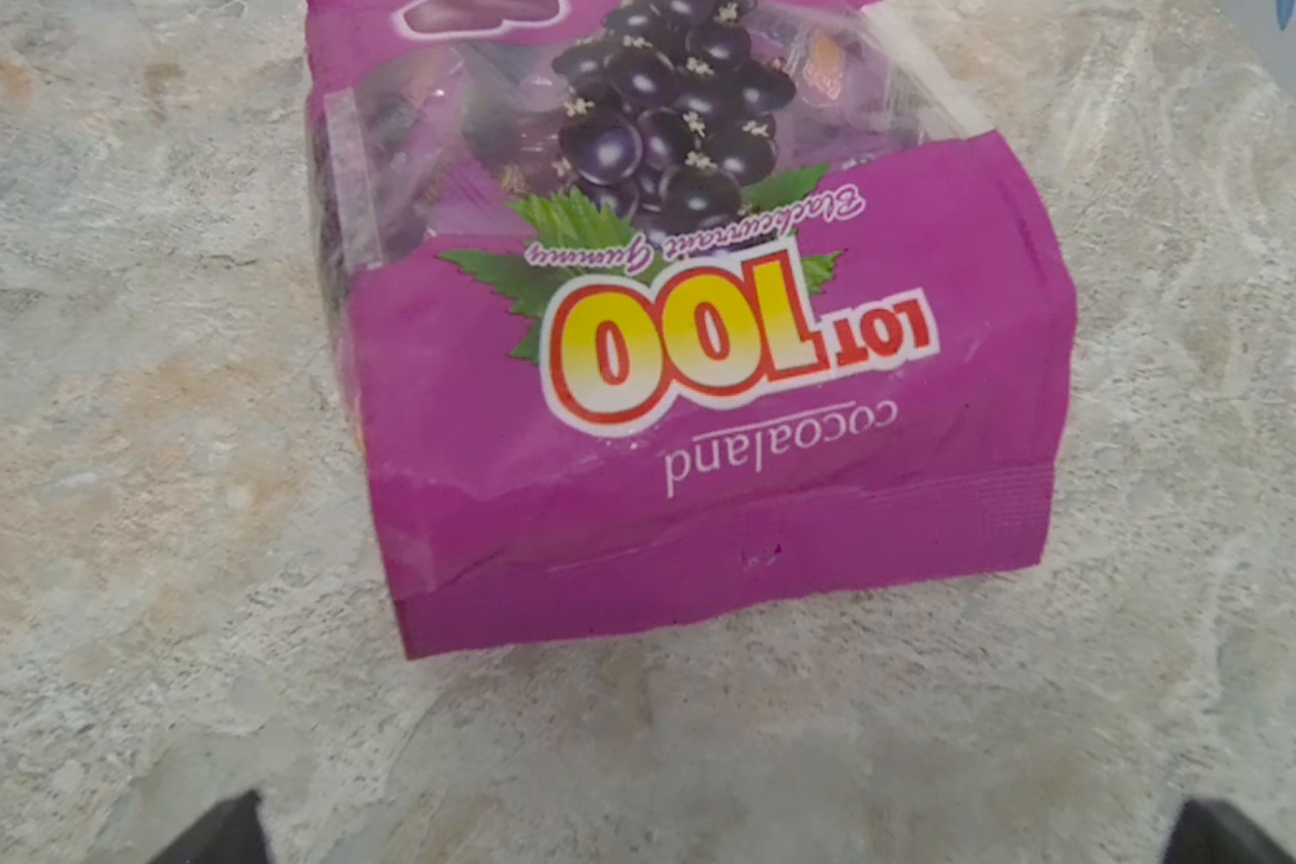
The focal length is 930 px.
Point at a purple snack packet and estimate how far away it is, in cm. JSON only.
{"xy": [702, 296], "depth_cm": 17.1}
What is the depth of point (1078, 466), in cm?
22.5
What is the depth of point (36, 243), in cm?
24.8
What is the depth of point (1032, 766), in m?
0.181
